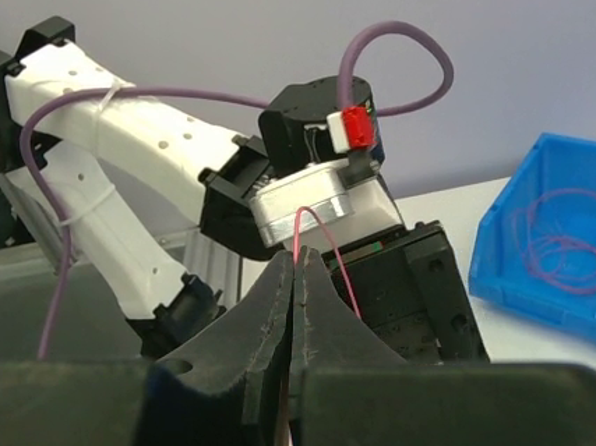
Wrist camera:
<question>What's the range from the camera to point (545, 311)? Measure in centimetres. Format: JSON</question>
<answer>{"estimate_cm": 59.7}</answer>
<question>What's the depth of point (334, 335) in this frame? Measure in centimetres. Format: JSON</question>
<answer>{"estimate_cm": 8.7}</answer>
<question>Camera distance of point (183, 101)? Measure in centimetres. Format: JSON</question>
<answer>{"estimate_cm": 75.8}</answer>
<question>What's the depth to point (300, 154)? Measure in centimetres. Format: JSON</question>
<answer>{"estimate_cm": 32.4}</answer>
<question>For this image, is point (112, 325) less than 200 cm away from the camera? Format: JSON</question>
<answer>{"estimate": true}</answer>
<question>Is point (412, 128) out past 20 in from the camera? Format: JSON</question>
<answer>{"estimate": true}</answer>
